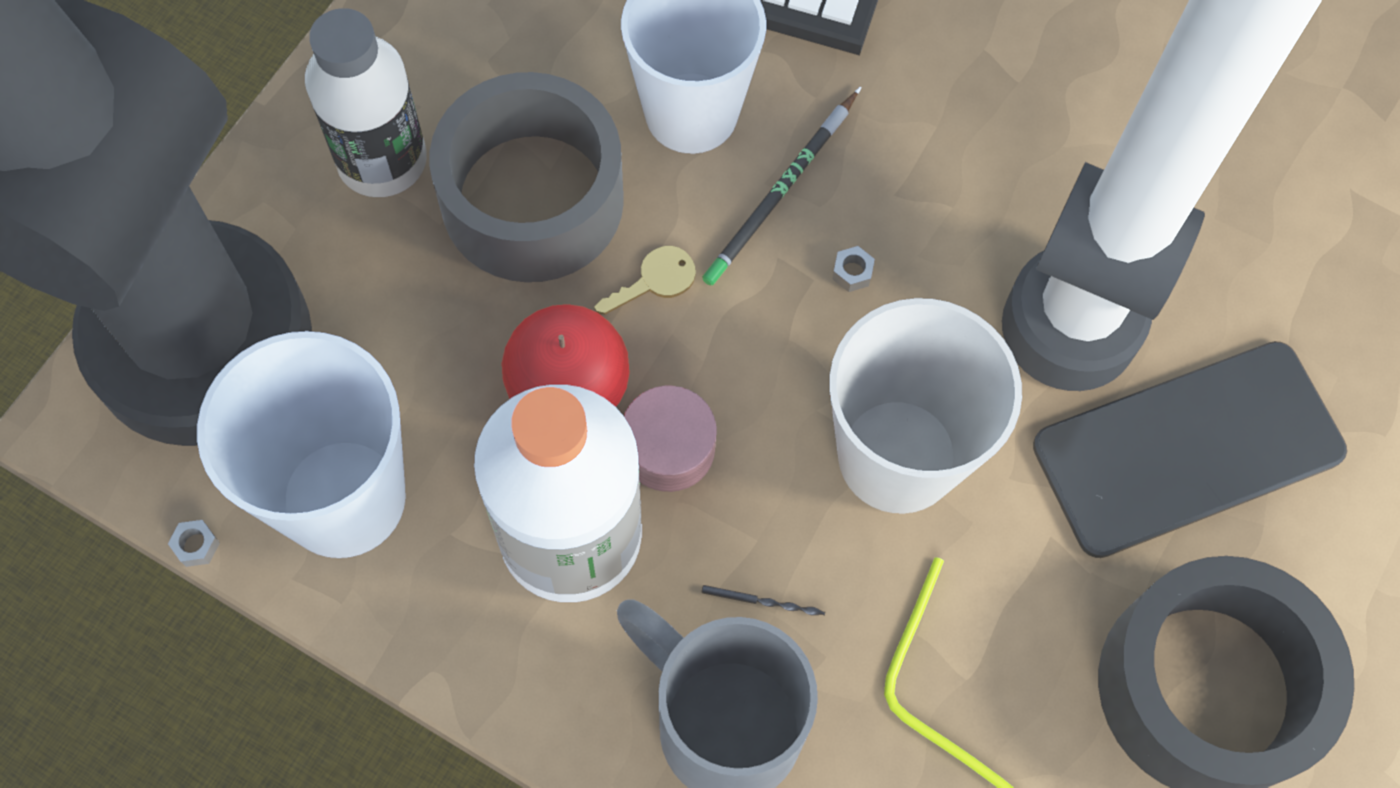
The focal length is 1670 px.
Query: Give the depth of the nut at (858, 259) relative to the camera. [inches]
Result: Estimated at 34.0 inches.
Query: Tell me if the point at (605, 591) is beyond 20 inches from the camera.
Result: yes
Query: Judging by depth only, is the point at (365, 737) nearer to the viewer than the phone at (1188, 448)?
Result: no
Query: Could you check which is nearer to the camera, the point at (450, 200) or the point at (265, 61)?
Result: The point at (450, 200) is closer.
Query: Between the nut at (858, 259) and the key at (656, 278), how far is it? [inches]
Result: Approximately 4.1 inches.
